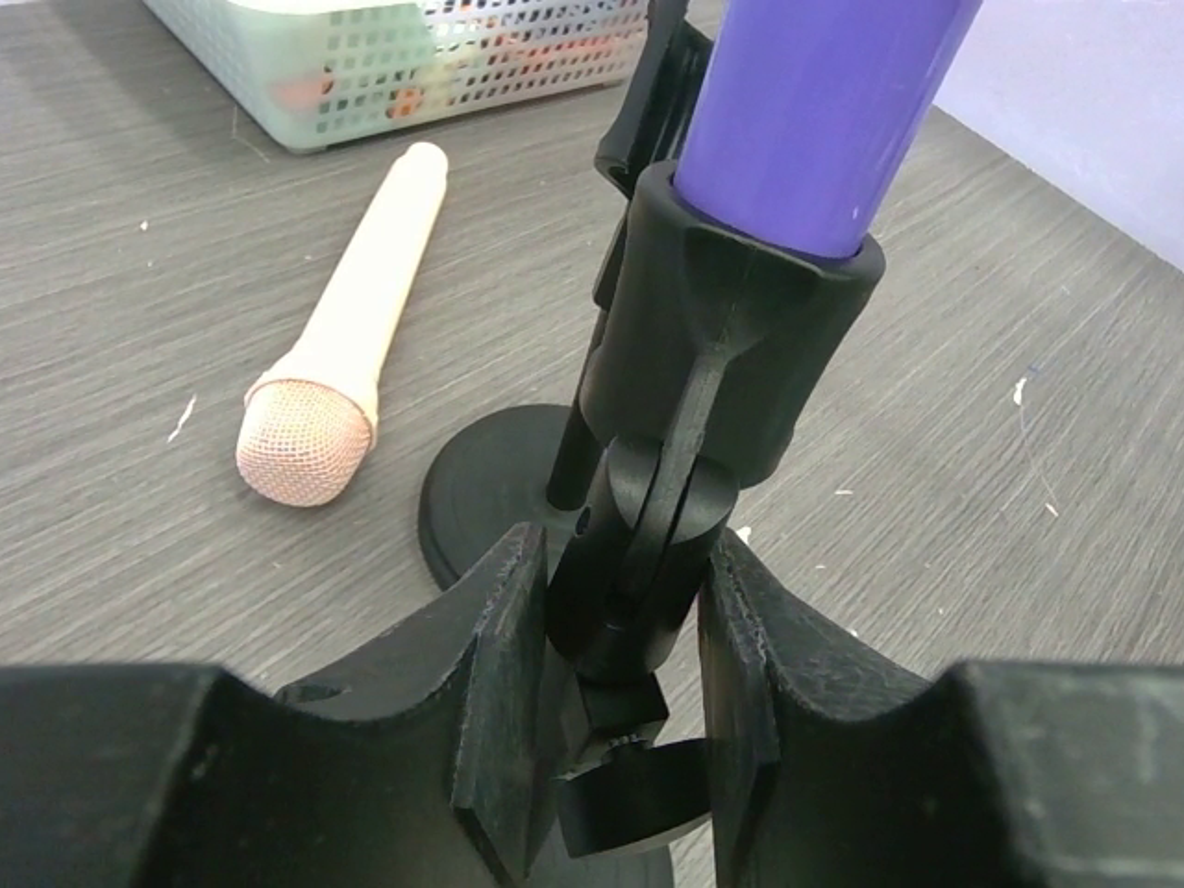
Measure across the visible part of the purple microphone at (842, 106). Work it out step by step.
Physical size ≈ 3.1 cm
Edges: (716, 44), (911, 141)
Size in pixels = √((911 − 716)² + (141 − 44)²) = 218 px
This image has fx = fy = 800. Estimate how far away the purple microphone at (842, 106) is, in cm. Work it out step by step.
Depth = focal length × physical size / size in pixels = 800 × 3.1 / 218 = 11.4 cm
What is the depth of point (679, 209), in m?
0.120
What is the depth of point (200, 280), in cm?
37.0
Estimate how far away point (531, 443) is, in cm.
34.3
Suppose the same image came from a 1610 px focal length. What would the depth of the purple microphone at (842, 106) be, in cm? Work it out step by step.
Depth = focal length × physical size / size in pixels = 1610 × 3.1 / 218 = 22.9 cm
